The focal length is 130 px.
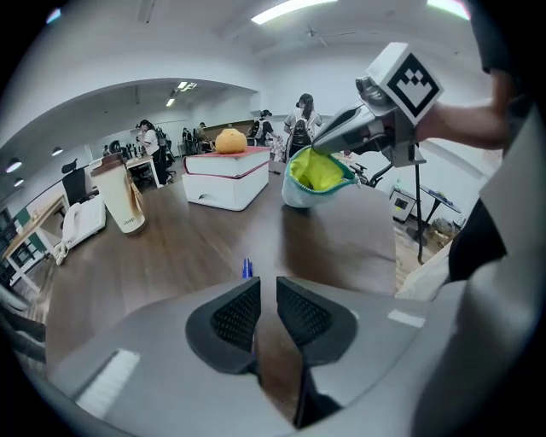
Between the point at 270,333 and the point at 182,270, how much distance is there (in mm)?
160

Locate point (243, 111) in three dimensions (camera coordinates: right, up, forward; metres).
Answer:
(-0.805, 3.169, 3.208)

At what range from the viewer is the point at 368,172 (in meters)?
2.201

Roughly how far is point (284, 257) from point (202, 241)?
6.21 inches

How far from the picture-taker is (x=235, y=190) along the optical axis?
0.297 m

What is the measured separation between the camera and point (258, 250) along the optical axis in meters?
0.223

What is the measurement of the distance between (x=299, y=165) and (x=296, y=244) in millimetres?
144

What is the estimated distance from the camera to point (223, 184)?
0.294 m

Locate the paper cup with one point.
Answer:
[122, 201]

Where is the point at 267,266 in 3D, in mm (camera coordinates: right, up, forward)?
(-5, -80, 196)

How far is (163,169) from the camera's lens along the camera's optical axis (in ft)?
7.223

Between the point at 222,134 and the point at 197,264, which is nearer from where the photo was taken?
the point at 197,264

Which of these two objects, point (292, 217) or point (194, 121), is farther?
point (194, 121)

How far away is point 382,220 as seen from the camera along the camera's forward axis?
31.8 cm

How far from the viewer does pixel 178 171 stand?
3356 millimetres

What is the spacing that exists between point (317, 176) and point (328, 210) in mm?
165

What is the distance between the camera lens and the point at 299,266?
197mm
